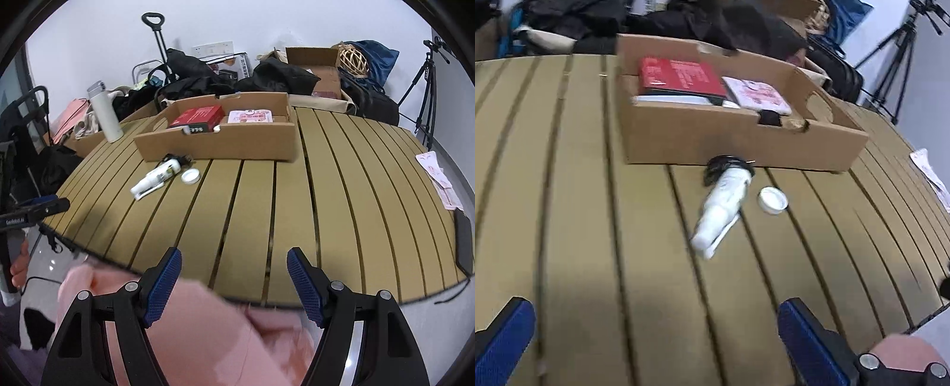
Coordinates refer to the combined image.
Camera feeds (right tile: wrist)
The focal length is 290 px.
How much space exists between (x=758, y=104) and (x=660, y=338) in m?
0.351

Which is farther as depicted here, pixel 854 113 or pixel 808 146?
pixel 854 113

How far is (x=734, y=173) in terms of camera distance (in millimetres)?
267

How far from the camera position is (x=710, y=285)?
21.1 centimetres

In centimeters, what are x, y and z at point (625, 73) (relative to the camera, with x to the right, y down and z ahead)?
(-12.3, -18.2, 39.7)

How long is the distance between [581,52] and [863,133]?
0.522 metres

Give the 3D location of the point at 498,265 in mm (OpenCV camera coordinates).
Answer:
(-152, 51, 162)

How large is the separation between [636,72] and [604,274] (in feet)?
1.056

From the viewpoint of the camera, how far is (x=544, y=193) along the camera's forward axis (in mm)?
218

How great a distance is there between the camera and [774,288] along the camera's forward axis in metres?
0.228

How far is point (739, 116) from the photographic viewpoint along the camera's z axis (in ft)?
0.879

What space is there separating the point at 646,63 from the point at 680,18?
45.9cm

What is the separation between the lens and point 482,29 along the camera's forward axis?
47.2 cm

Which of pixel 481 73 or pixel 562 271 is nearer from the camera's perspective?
pixel 562 271

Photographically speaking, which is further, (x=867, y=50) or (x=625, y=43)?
(x=867, y=50)

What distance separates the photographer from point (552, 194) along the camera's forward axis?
0.724 ft

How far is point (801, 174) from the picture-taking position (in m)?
0.356
